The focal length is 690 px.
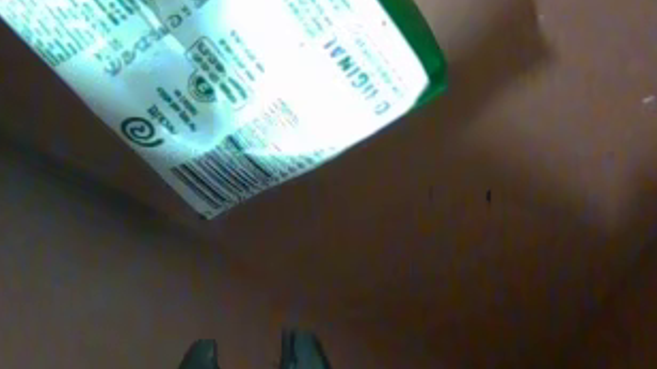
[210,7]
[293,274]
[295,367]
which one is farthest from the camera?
[293,274]

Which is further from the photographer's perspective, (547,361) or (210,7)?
(547,361)

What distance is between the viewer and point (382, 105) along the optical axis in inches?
4.87

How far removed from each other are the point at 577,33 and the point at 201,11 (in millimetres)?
77

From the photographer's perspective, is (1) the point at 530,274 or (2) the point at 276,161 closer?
(2) the point at 276,161

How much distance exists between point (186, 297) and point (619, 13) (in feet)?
0.334

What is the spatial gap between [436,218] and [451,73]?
3.2cm

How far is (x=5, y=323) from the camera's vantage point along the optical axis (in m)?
0.104

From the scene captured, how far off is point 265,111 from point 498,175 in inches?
2.27

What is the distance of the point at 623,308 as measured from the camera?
161 millimetres

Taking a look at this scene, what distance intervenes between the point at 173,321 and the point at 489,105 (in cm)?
7.7

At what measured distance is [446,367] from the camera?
0.171 meters

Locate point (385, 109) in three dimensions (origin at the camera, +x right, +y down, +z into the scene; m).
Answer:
(0.009, -0.013, 0.124)

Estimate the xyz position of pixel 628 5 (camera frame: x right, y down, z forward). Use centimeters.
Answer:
(5.7, -3.5, 14.1)

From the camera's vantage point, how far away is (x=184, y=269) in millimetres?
147

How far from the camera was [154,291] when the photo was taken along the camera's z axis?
5.27 inches

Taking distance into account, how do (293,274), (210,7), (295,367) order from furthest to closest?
(293,274), (210,7), (295,367)

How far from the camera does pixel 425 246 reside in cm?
16.0

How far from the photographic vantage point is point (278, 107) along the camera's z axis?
12.1cm

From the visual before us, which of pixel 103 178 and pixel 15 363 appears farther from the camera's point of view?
pixel 103 178

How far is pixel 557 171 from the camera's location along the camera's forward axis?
0.504ft

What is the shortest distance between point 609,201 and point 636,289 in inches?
0.78

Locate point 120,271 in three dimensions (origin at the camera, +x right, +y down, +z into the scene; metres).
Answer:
(-0.041, 0.017, 0.133)
